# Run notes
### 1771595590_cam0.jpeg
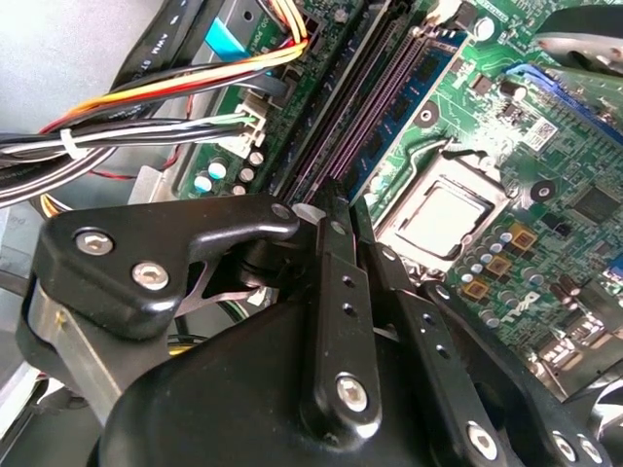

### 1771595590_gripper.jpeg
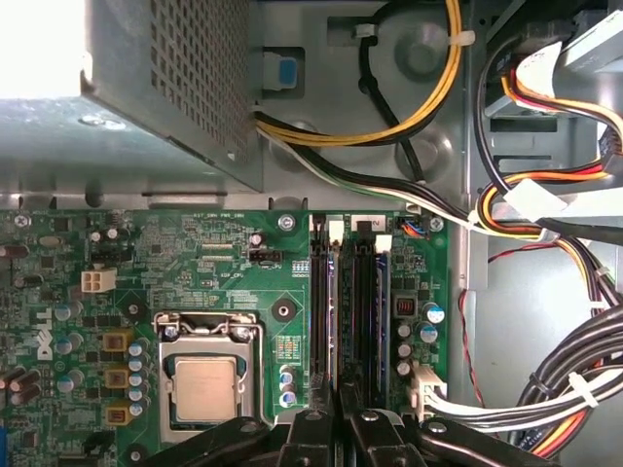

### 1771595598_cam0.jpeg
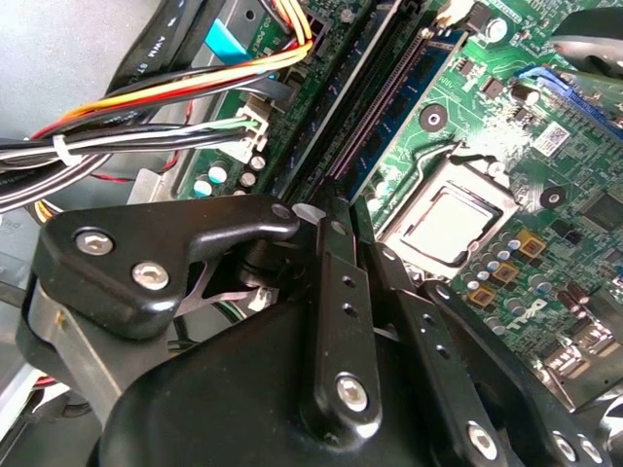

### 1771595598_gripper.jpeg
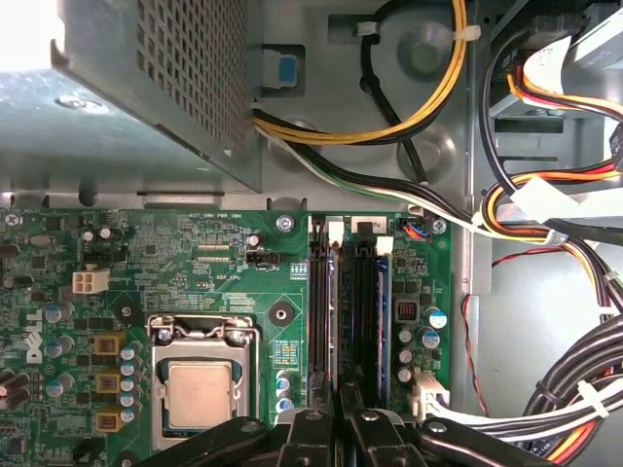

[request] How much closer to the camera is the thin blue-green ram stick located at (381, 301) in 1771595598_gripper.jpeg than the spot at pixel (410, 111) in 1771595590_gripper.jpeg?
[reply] 3.5 centimeters
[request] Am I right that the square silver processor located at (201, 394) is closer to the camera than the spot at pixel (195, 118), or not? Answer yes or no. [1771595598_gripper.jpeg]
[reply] no
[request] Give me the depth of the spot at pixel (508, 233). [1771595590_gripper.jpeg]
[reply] 16.6 centimeters
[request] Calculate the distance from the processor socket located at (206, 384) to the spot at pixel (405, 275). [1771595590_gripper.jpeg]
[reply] 11.0 centimeters
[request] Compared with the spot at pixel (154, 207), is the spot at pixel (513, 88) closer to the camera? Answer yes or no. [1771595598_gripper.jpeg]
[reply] yes
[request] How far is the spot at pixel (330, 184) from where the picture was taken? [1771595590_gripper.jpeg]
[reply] 19.4 centimeters
